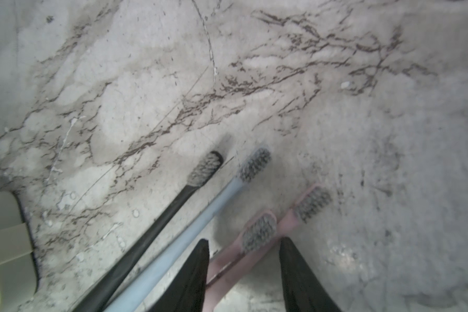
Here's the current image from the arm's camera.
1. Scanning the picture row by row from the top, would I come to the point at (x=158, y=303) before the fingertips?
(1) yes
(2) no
2
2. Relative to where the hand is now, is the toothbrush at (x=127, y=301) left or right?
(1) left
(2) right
1
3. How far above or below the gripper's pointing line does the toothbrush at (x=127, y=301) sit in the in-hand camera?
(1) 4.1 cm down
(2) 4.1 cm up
1
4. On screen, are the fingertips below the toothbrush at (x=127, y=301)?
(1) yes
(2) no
2
